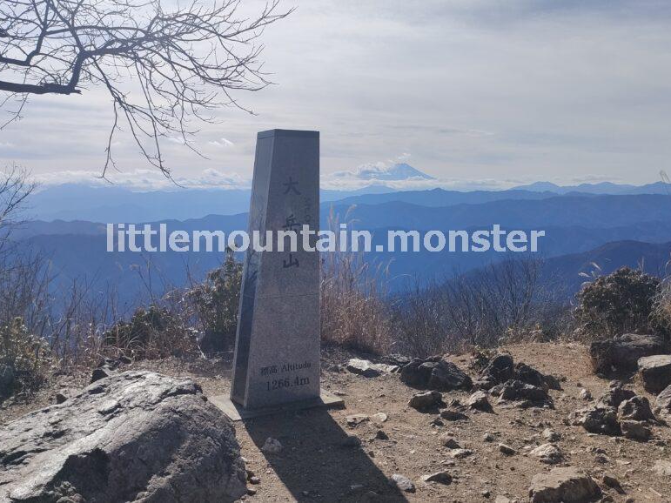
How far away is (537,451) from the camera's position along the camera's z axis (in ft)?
13.9

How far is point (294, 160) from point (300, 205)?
35cm

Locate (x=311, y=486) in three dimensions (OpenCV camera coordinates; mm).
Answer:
(-144, 1381, 3959)

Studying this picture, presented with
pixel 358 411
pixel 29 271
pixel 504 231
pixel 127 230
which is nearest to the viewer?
pixel 358 411

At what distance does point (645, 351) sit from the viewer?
6145mm

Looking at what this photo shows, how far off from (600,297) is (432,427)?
344 cm

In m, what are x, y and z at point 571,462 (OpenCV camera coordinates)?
(1.42, 1.27, 4.06)

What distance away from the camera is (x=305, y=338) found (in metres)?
5.42

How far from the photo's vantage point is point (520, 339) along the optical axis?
8.69 metres

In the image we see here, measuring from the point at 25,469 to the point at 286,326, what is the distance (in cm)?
256

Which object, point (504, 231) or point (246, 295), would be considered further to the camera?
point (504, 231)

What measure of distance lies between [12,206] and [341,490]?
10.8 metres

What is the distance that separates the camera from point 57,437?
3307mm

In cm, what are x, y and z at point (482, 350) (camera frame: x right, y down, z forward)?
(146, 98, 671)

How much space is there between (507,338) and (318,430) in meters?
4.46

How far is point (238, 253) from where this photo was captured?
8.09 metres

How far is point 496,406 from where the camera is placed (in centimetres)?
527

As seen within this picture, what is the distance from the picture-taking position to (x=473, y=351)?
23.9 feet

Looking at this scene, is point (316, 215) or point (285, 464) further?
point (316, 215)

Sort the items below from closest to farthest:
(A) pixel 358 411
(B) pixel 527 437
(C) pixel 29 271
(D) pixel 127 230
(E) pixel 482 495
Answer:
1. (E) pixel 482 495
2. (B) pixel 527 437
3. (A) pixel 358 411
4. (C) pixel 29 271
5. (D) pixel 127 230

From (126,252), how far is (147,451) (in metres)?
6.98

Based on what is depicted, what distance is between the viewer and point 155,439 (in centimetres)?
312

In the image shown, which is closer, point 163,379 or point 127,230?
point 163,379
